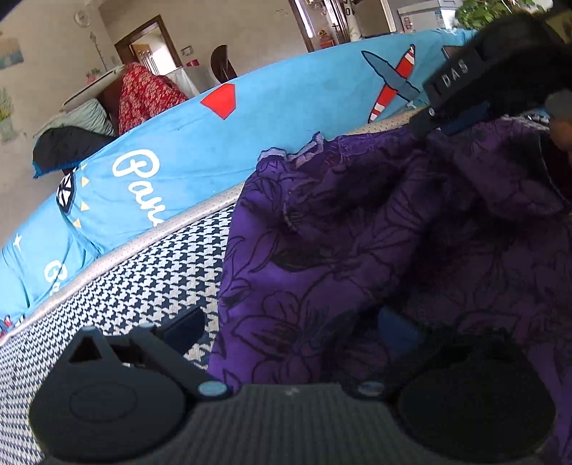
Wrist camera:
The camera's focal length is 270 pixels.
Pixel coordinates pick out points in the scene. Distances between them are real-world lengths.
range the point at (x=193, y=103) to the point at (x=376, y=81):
12.5 in
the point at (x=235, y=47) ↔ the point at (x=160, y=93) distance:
108.4 in
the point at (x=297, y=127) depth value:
16.3 in
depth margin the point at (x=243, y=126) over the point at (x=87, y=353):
13.1 in
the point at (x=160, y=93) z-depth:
42.5 in
